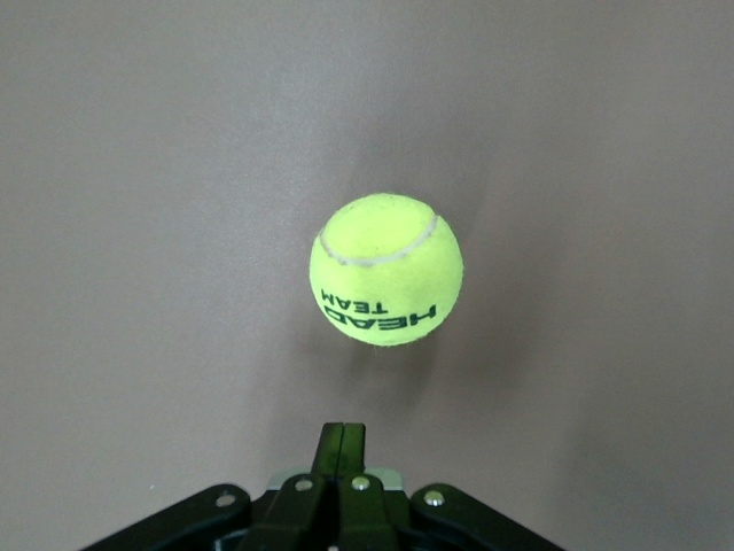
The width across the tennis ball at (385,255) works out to 0.063 metres.
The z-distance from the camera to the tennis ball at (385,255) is 0.170 metres.
